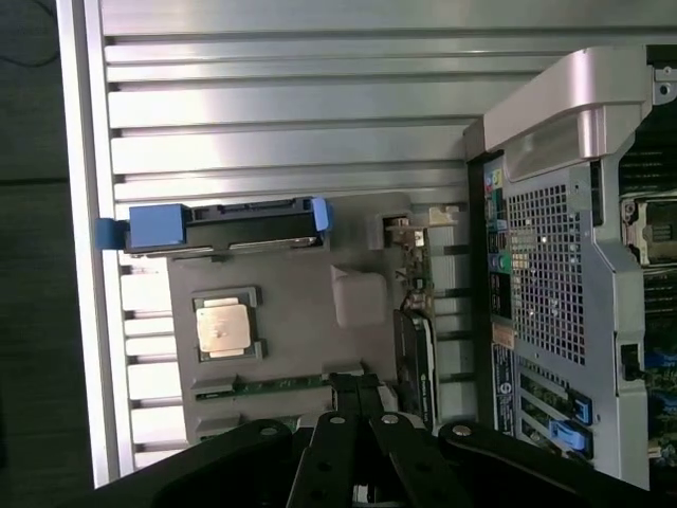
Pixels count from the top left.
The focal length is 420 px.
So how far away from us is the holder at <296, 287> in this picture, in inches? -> 14.5 inches.
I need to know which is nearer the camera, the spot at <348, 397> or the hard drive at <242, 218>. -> The spot at <348, 397>.
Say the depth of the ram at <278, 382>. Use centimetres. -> 36.6 centimetres.
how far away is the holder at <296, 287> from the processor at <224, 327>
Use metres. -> 0.070 metres.
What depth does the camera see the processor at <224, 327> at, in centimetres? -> 35.0 centimetres.
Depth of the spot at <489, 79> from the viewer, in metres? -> 0.383 metres.
